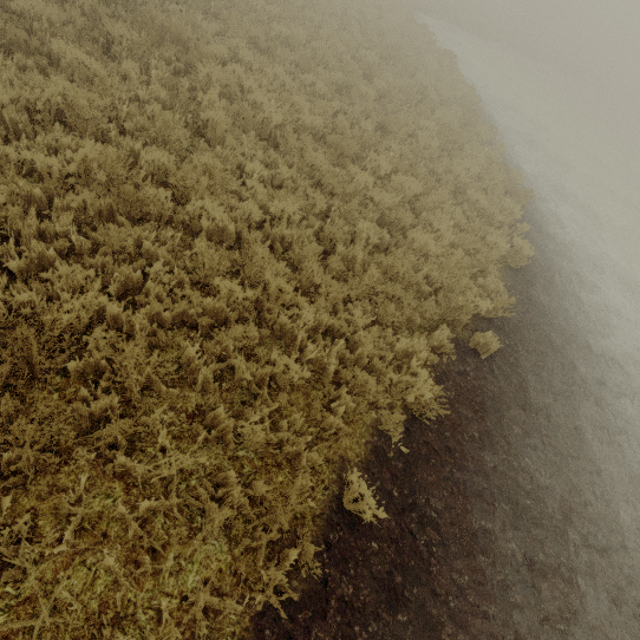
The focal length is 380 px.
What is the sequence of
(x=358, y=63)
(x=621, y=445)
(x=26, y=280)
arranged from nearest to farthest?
(x=26, y=280), (x=621, y=445), (x=358, y=63)

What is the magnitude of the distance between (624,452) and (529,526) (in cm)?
350

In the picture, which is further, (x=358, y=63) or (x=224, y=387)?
(x=358, y=63)

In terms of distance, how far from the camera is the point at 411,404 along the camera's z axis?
215 inches

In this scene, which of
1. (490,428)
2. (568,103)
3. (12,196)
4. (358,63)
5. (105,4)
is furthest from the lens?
(568,103)

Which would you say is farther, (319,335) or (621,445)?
(621,445)

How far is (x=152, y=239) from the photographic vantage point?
518 cm

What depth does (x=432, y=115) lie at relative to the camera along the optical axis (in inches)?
536

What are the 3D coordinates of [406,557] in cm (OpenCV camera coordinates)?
(95, 264, 422)

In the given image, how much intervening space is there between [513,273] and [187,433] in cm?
883

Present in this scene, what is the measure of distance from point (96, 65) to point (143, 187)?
2.52 meters

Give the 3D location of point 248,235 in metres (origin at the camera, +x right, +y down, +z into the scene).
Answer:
(-1.10, -1.28, 5.70)

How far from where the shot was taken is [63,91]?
543 cm

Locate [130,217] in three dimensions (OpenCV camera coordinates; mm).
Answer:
(-2658, -1427, 5166)

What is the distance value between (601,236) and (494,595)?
15.6 metres

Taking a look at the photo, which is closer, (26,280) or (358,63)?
(26,280)

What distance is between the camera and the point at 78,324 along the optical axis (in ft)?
12.4

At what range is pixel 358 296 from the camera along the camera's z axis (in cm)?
631

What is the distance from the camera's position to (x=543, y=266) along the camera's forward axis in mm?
10897

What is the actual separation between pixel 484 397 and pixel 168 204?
582 cm

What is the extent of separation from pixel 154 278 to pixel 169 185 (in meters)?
2.15

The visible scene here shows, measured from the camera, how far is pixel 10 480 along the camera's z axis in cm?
286

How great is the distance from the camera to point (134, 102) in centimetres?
629
